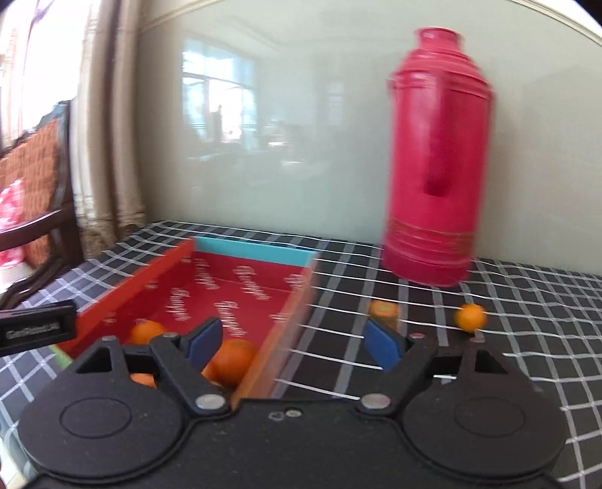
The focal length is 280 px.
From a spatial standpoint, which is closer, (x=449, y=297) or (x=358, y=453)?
(x=358, y=453)

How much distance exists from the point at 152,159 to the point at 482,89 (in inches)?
26.71

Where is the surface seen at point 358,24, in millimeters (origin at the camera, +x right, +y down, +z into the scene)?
(112, -401, 354)

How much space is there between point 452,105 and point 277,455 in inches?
13.47

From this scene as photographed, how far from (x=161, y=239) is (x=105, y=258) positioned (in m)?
0.118

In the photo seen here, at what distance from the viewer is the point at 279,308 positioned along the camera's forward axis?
30.1 centimetres

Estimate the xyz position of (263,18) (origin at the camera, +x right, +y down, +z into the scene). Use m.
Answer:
(-0.059, -0.458, 0.396)

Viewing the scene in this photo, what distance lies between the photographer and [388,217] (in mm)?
382

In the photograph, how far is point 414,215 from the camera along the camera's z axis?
13.00 inches

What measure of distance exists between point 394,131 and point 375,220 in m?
0.185

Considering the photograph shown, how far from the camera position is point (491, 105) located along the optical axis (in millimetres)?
256

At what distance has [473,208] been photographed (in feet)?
0.999

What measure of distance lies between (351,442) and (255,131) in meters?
0.531

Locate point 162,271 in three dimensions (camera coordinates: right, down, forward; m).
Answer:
(-0.148, 0.019, 0.292)

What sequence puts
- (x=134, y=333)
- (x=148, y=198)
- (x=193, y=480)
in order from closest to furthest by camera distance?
1. (x=193, y=480)
2. (x=134, y=333)
3. (x=148, y=198)

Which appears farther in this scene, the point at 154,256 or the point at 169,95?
the point at 169,95

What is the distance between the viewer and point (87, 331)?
0.188 metres

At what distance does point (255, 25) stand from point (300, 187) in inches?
13.79

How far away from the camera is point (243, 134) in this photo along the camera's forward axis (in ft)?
1.652

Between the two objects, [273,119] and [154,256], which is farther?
[273,119]

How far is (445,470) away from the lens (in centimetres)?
3.3

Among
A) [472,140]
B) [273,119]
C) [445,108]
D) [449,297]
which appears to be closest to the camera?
[445,108]

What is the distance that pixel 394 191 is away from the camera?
35.5cm
